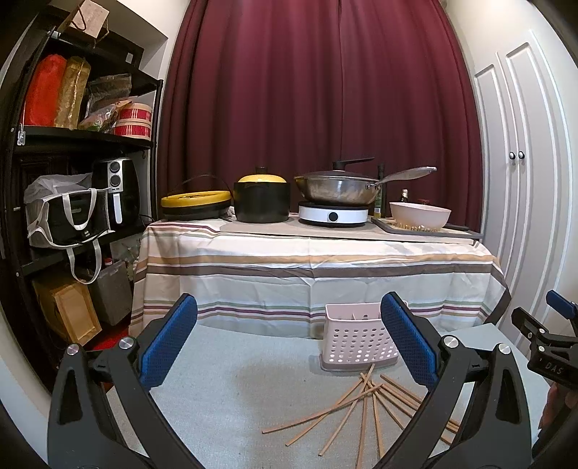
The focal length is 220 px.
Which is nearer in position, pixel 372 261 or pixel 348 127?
pixel 372 261

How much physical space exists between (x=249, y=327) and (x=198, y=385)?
0.320m

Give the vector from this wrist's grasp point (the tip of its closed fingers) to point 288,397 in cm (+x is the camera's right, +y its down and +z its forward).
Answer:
(-0.2, 28.1, 21.5)

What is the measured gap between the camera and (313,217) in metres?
0.721

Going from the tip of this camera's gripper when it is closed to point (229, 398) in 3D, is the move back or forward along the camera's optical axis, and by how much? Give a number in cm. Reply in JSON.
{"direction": "forward", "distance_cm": 20.2}

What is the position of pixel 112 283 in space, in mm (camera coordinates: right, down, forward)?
(-672, 190, 635)

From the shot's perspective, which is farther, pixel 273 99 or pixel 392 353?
pixel 273 99

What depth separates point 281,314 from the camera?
640mm

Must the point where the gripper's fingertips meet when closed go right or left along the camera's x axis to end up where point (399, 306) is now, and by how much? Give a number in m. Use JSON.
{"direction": "right", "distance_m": 0.054}

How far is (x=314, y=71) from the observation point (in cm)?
95.0

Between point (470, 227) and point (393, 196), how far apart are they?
17.99 inches

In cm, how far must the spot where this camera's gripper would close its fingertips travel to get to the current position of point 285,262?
47.7

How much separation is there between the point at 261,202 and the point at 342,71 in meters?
0.812

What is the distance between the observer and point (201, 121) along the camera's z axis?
102.9 cm

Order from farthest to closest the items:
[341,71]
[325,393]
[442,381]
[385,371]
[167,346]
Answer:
[341,71] → [385,371] → [325,393] → [167,346] → [442,381]

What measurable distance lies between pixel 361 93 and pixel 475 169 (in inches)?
27.33

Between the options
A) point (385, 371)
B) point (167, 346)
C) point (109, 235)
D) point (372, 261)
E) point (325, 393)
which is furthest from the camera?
point (109, 235)

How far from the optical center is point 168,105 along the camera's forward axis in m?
0.943

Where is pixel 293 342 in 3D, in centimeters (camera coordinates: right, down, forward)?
(1.0, 27.6, 51.8)

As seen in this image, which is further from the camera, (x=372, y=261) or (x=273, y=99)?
(x=273, y=99)

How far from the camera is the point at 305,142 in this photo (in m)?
1.043

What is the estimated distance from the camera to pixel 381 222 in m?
0.779

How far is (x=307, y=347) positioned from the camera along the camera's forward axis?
19.56 inches

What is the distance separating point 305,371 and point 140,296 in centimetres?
63.4

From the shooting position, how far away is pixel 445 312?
1.860 feet

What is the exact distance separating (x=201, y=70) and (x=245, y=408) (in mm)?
1452

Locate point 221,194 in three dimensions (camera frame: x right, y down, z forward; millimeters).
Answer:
(-257, -148, 813)
